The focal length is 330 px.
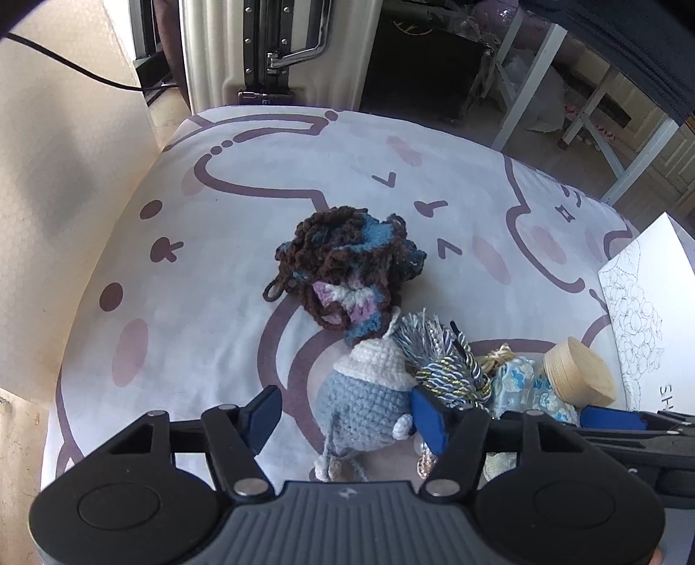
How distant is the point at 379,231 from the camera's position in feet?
0.594

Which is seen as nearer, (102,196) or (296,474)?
(296,474)

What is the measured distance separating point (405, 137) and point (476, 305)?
7.67 inches

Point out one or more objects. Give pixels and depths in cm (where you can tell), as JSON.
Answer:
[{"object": "cartoon-print cushion", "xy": [196, 304], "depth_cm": 20.3}, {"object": "white suitcase", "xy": [278, 44], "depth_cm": 25.4}, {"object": "blue-grey crochet doll", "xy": [365, 404], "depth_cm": 13.9}, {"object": "cream panel", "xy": [65, 217]}]

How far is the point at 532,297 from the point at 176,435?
0.275 metres

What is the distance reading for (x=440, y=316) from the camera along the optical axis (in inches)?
8.80

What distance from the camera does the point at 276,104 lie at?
0.325 metres

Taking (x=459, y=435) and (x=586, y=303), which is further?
(x=586, y=303)

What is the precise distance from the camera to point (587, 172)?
751 millimetres

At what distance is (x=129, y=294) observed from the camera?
201 mm

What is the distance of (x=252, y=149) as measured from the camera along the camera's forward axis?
27.3 cm

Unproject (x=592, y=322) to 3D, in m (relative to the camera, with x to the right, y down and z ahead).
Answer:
(0.243, 0.005, 0.252)

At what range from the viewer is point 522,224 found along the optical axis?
0.950ft

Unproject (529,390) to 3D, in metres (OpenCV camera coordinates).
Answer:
(0.117, 0.046, 0.180)

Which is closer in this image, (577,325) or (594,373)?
(594,373)

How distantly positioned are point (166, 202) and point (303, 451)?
0.231 meters

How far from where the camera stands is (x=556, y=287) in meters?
0.261

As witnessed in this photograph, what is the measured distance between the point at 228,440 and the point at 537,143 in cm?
105.6
